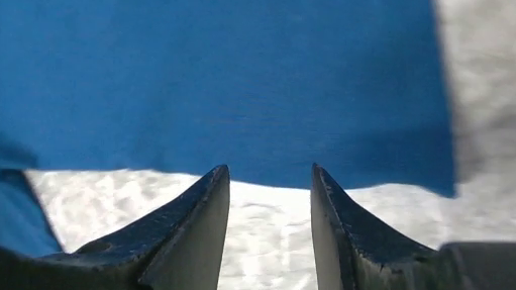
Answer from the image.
<question>If I wanted my jaws lined up with the blue cloth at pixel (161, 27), how far would I slide sideways?</question>
<answer>68 millimetres left</answer>
<question>how far is the blue cloth in front of gripper along the direction its pointing</question>
<answer>113 millimetres</answer>
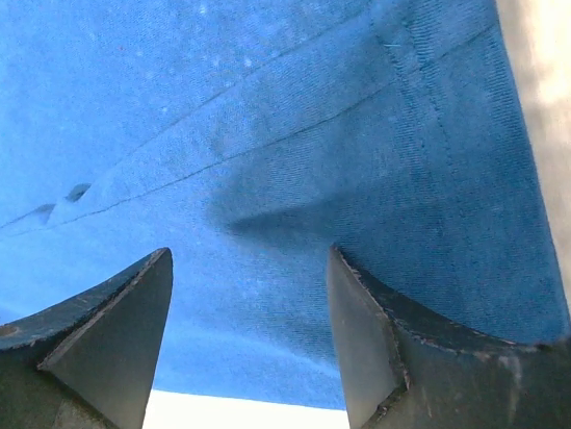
<question>how far is the blue cloth at pixel (244, 117) in front of gripper along the direction its pointing</question>
<answer>33 millimetres</answer>
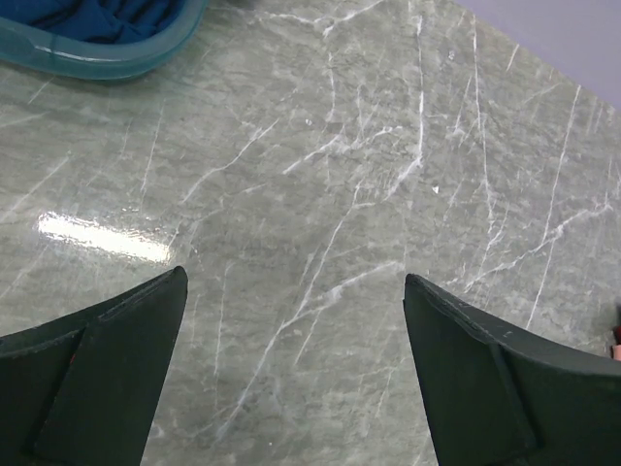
<question>how far is the cloth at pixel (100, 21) in front of gripper along the direction its pointing</question>
<answer>229 millimetres</answer>
